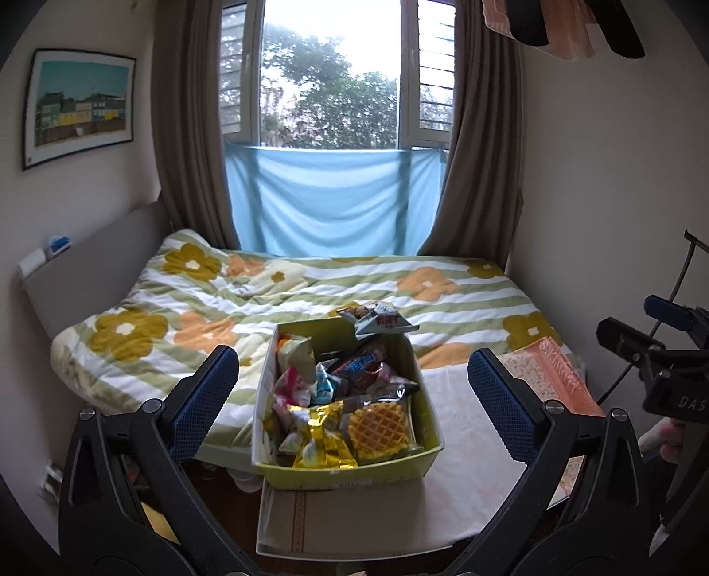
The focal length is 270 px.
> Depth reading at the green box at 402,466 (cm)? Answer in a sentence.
The camera is separated from the green box at 402,466 by 30.5 cm.
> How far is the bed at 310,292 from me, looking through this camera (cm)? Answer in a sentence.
From the viewpoint of this photo, the bed at 310,292 is 125.4 cm away.
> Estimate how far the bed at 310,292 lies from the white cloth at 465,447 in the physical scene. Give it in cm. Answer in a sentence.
The straight-line distance between the white cloth at 465,447 and the bed at 310,292 is 97.3 cm.
